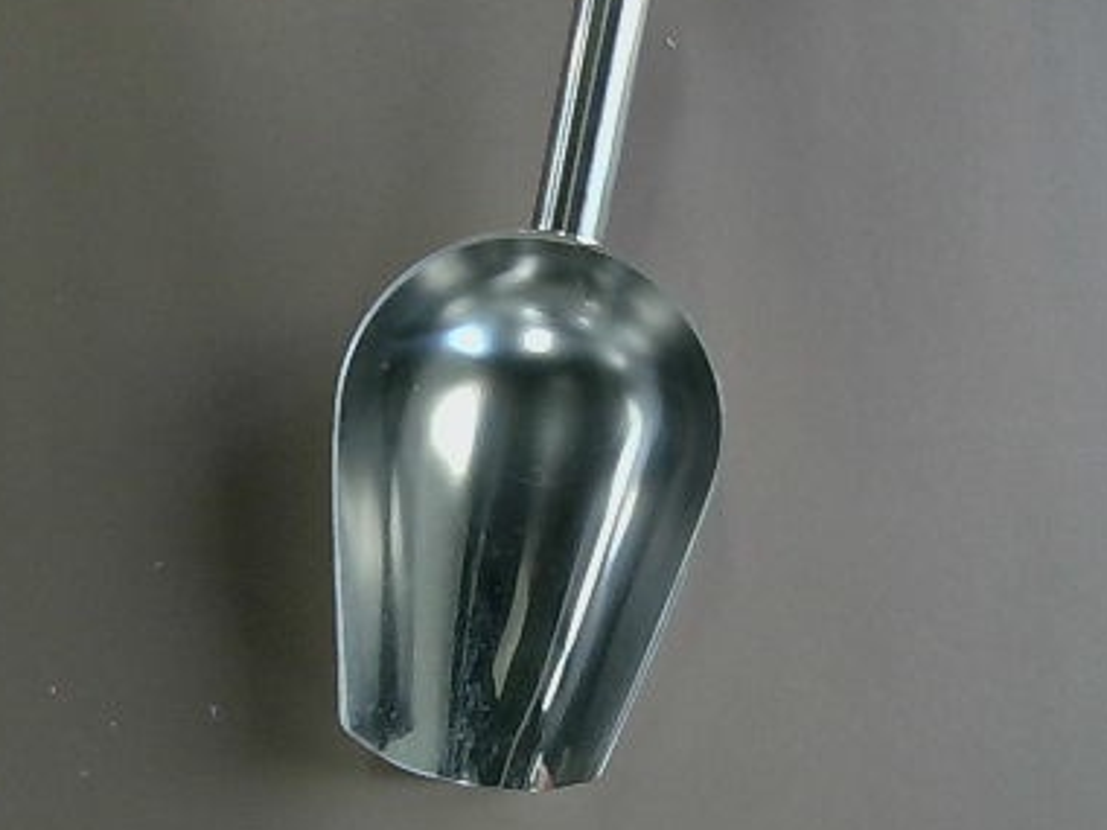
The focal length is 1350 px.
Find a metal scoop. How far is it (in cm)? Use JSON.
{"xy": [528, 548], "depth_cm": 34.8}
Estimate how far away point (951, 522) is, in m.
0.376
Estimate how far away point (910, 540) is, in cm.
37.5
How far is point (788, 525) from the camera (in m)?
0.374
